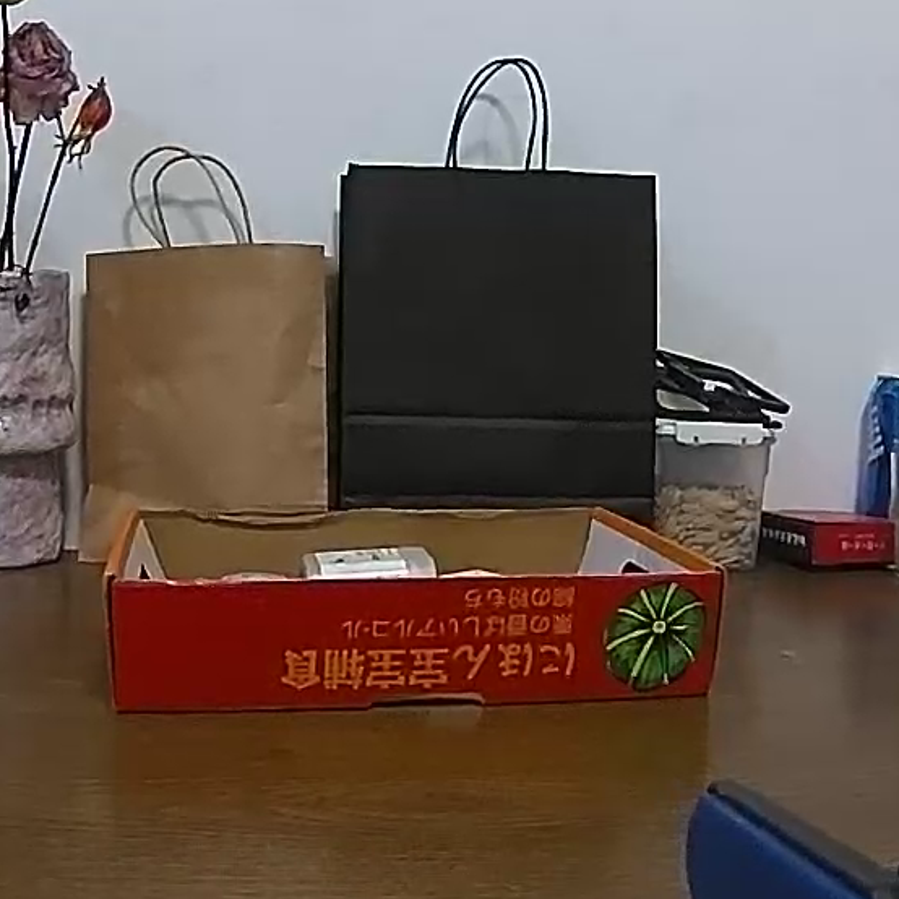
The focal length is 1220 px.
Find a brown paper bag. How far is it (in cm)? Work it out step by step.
Pixel: (208, 390)
Edge pixels: (85, 354), (325, 354)
Span in pixels = 325 - 85 = 240 px
Actual span ≈ 20.6 cm
Distance from the camera = focal length · actual span / span in pixels = 1220 · 20.6 / 240 = 104.7 cm
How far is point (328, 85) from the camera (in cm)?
102.0
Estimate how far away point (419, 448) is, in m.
0.956
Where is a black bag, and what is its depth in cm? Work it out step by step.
Pixel: (495, 341)
Edge pixels: (338, 284), (656, 291)
Span in pixels = √((656 - 338)² + (291 - 284)²) = 318 px
Actual span ≈ 25.6 cm
Distance from the camera = focal length · actual span / span in pixels = 1220 · 25.6 / 318 = 98.2 cm
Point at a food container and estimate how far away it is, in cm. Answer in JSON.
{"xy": [711, 479], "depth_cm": 97.3}
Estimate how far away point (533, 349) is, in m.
0.946
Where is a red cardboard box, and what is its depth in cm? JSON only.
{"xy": [414, 658], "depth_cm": 61.9}
